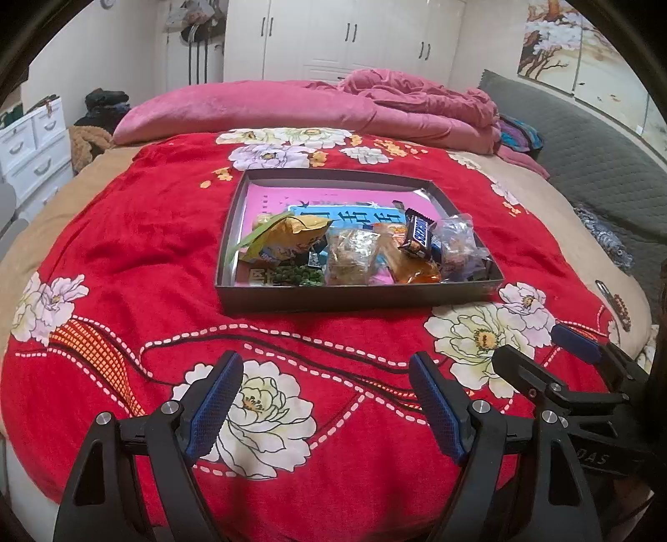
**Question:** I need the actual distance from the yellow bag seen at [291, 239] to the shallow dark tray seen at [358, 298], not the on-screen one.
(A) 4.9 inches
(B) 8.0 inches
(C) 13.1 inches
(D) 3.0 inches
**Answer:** (D)

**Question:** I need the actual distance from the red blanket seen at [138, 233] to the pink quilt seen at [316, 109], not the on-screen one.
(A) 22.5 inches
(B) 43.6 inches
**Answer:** (A)

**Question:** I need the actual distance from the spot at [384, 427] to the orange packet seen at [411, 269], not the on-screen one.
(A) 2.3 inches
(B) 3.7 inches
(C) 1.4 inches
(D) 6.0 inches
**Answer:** (D)

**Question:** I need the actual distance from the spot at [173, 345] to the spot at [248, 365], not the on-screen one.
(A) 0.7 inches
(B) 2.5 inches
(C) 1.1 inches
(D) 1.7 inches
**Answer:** (B)

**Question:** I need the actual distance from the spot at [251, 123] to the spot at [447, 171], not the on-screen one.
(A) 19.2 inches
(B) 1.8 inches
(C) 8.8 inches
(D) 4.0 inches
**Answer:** (A)

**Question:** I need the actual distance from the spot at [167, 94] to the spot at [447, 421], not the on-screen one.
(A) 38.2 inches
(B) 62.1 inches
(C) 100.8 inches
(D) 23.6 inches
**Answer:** (A)

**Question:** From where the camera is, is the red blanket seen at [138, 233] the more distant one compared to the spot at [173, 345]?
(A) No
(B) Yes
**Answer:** (B)

